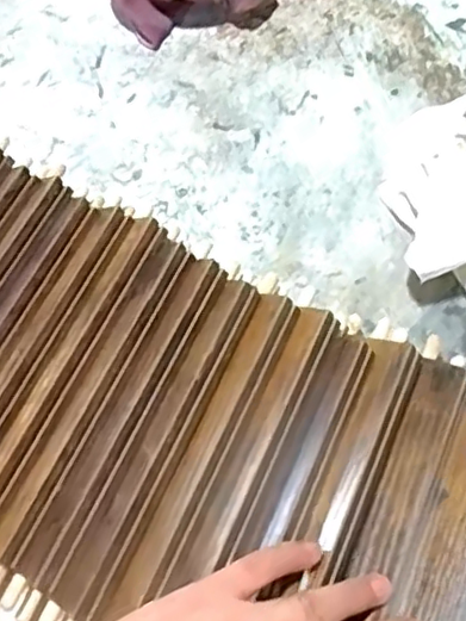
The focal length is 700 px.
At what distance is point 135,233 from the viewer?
40.1 cm

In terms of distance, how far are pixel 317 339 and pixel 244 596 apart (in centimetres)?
13.5

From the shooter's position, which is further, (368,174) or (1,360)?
(368,174)

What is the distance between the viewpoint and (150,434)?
36.6 centimetres

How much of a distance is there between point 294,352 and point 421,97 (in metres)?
0.237

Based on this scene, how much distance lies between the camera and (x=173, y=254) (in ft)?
1.305

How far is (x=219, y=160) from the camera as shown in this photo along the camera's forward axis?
1.580 feet

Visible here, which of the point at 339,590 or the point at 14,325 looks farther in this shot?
the point at 14,325

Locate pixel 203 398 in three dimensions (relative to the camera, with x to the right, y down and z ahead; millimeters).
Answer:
(-16, 46, 372)

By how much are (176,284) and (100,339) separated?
5.2 cm

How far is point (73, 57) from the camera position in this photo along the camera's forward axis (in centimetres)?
50.4

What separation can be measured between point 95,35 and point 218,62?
0.315ft

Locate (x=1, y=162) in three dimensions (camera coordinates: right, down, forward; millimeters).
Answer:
(-141, -90, 416)

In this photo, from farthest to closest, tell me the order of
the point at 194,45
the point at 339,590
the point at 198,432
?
the point at 194,45 > the point at 198,432 > the point at 339,590

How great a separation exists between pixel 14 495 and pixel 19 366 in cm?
6.6

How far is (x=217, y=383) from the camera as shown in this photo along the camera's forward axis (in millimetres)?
377

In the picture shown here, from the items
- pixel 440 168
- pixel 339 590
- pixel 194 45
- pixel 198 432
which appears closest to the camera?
pixel 339 590

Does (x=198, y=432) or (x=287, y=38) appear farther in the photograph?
(x=287, y=38)

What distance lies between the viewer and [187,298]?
38.9 centimetres

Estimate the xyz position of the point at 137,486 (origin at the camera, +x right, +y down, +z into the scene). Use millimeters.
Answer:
(-48, 87, 356)

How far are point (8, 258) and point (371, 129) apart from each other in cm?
26.4

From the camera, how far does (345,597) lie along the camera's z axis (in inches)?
13.04

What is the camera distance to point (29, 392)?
371 mm
